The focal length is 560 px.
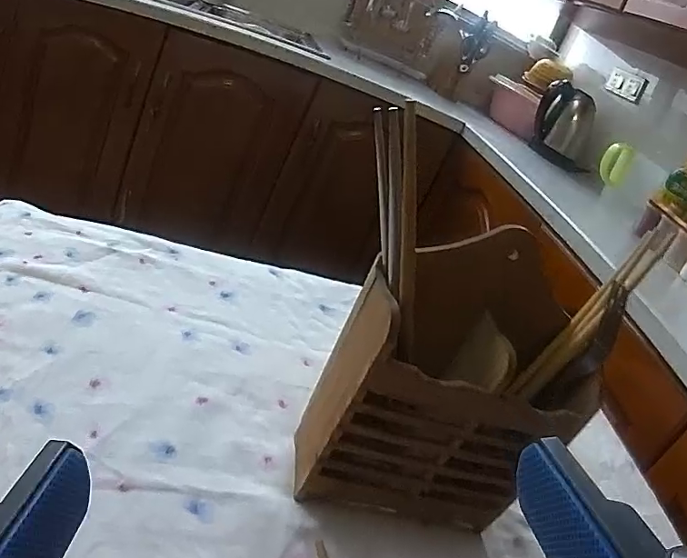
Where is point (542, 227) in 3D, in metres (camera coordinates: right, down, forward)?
(0.341, -0.088, 0.916)

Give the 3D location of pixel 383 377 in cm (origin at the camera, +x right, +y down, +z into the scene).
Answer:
(2.0, 4.9, 27.4)

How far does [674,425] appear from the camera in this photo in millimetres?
568

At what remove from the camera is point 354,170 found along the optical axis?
1.32m

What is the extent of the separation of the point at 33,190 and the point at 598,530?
1.42 m

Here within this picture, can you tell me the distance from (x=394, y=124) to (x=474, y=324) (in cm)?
13.2

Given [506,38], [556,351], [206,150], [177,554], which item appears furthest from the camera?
[506,38]

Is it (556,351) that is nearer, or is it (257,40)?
(556,351)

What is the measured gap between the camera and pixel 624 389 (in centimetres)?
66.1

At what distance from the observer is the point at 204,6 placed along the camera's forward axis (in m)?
1.36

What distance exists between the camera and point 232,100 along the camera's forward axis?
118.7 centimetres

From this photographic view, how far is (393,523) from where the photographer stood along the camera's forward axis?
13.08 inches

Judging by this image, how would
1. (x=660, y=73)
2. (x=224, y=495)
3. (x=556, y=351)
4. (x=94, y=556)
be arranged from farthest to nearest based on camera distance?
(x=660, y=73) > (x=556, y=351) > (x=224, y=495) > (x=94, y=556)

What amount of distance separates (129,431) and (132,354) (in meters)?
0.07

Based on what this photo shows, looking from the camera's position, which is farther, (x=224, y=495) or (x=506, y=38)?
(x=506, y=38)

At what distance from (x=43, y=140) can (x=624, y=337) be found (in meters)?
1.25

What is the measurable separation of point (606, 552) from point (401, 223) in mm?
216

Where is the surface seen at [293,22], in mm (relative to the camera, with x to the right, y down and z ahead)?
(-143, -794, 1600)

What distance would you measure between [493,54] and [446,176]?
0.69 metres

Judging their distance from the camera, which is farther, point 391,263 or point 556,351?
point 556,351

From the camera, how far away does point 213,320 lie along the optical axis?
0.43m

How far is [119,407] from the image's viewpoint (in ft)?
1.03

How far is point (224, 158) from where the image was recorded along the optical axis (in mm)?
1263
